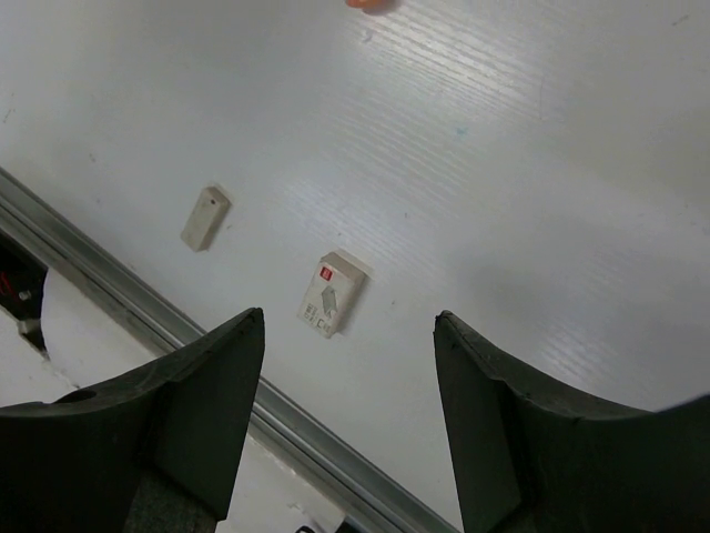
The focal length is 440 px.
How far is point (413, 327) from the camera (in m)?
0.298
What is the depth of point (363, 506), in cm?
37.4
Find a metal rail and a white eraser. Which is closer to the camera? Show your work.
Metal rail: pixel (375, 504), depth: about 36.7 cm
White eraser: pixel (336, 282), depth: about 29.7 cm
Compare the depths: 29.7 < 36.7
Closer to the camera: white eraser
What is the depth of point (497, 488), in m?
0.077
